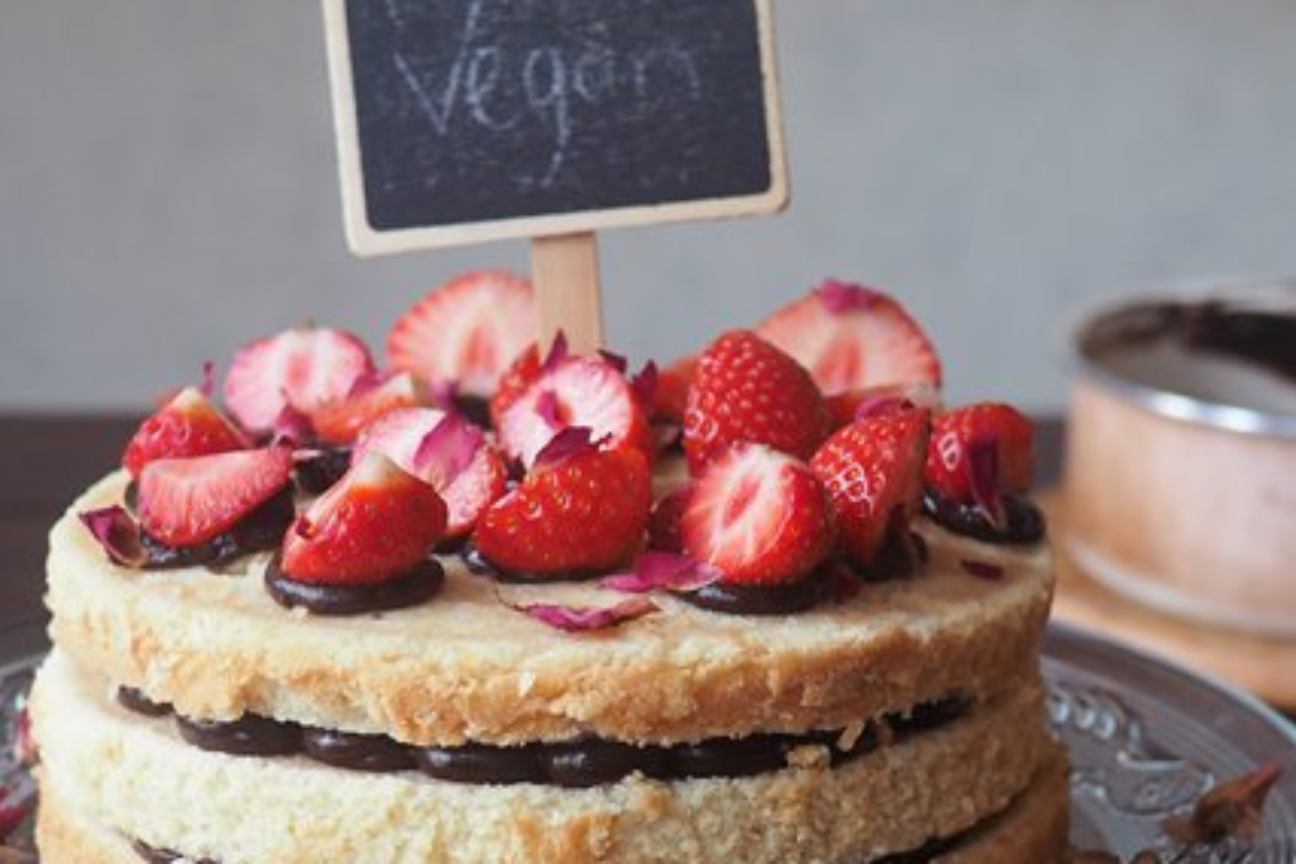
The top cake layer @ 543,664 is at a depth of 70.6 cm.
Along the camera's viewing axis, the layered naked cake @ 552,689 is 70.8 cm out.
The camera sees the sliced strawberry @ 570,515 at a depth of 73.5 cm.
